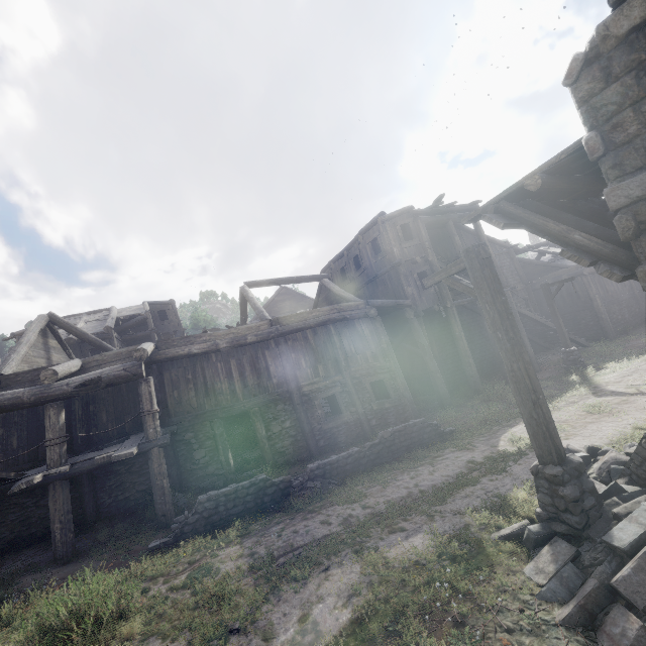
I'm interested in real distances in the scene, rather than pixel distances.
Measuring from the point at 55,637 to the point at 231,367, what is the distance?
27.2 ft

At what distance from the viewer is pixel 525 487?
21.0ft

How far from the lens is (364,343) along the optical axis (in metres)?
14.7

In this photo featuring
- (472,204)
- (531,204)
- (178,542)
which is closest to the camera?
(531,204)

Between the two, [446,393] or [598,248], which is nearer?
[598,248]

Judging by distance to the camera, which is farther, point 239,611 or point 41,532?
point 41,532

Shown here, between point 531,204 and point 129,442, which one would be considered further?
point 129,442

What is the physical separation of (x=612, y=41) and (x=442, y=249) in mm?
17387

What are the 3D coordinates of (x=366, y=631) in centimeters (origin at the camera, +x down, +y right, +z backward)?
(389, 55, -407)

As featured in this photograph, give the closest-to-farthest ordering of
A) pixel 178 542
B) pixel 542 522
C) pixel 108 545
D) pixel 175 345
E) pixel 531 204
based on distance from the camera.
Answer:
pixel 542 522 → pixel 531 204 → pixel 178 542 → pixel 108 545 → pixel 175 345

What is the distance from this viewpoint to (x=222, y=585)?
5578 mm

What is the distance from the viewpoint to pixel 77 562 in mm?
7852

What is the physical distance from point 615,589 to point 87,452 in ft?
39.0

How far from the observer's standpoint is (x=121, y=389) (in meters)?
11.2

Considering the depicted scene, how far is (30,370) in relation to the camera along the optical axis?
10.5m

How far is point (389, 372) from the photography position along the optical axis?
582 inches

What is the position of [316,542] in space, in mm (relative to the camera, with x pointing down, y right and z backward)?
(4229, -126, -6223)

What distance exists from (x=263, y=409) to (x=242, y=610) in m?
8.15

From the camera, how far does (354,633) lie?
13.4ft

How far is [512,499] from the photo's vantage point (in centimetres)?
624

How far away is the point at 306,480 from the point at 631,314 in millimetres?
27399

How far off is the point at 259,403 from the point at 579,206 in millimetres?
11504

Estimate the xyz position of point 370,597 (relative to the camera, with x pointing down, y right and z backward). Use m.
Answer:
(3.83, 0.67, -4.52)
